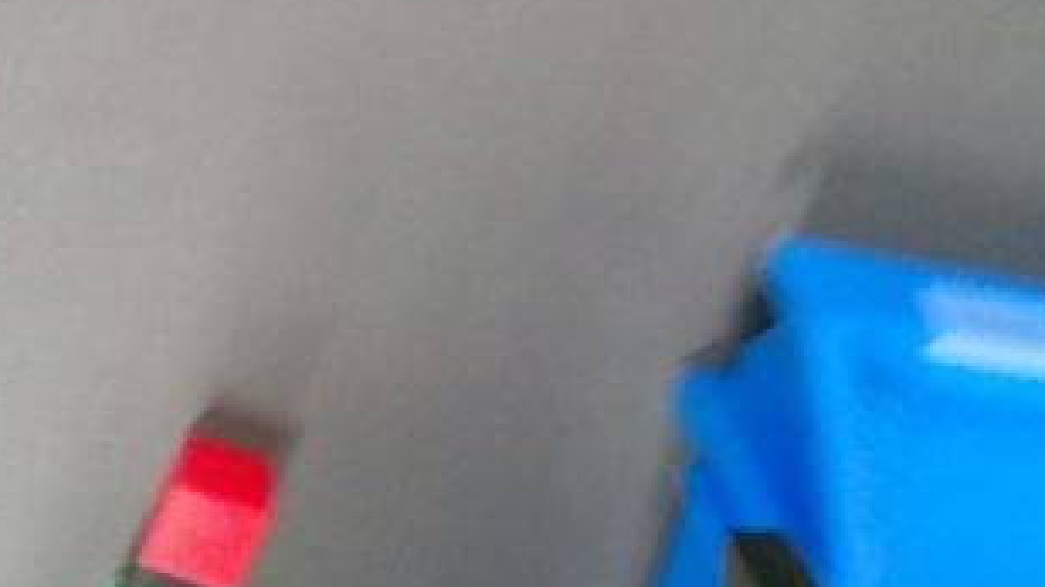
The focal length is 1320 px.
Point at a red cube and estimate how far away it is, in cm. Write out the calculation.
Position in the image: (208, 520)
Opposite edges: (187, 582), (236, 445)
Span in the image = √((236 - 187)² + (582 - 445)²) = 145 px
Physical span ≈ 5.1 cm
Distance = focal length · physical span / span in the image = 1320 · 5.1 / 145 = 46.4 cm
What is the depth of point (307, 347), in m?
0.466
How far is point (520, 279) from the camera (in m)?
0.464
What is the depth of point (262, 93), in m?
0.432
